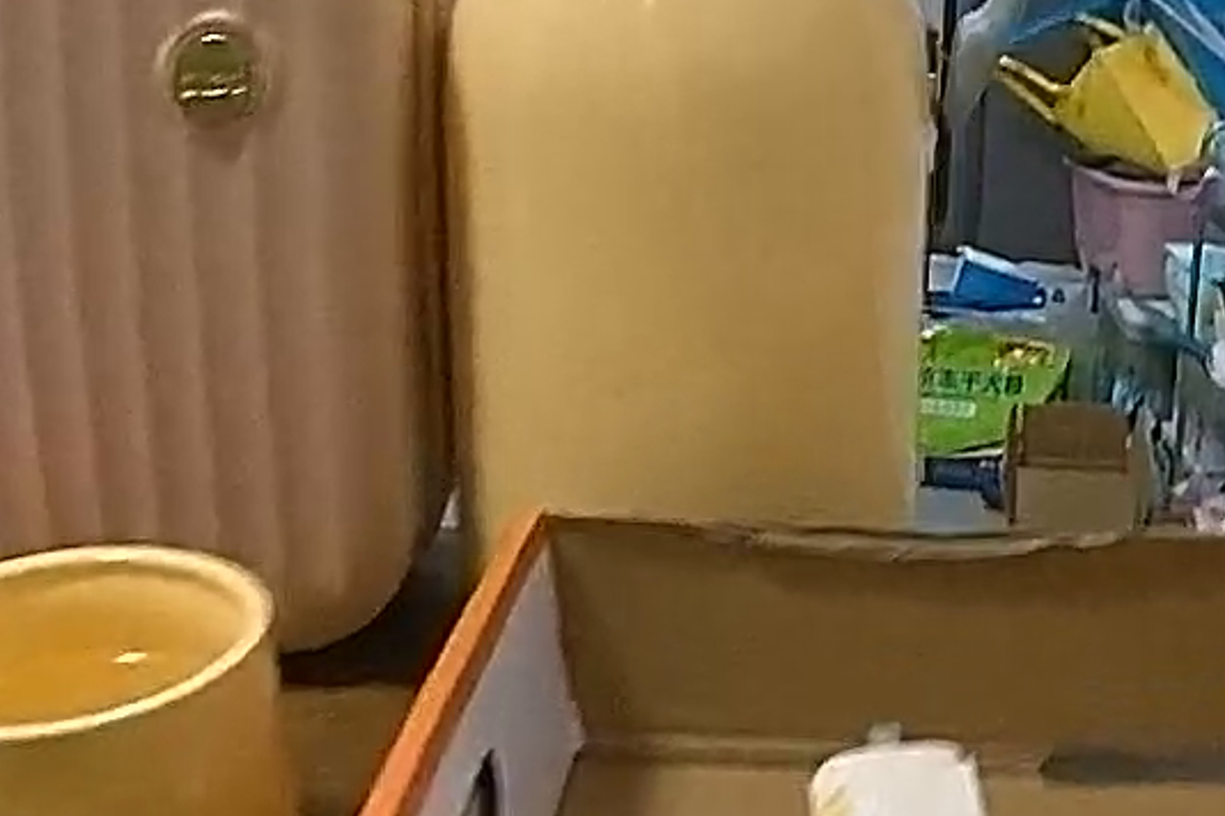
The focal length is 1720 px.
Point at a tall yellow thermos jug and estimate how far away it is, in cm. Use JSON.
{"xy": [693, 131], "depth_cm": 43.3}
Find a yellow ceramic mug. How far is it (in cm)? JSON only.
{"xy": [63, 796], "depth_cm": 30.3}
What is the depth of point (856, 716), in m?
0.445
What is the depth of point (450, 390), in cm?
48.4
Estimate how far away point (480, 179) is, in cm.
44.6
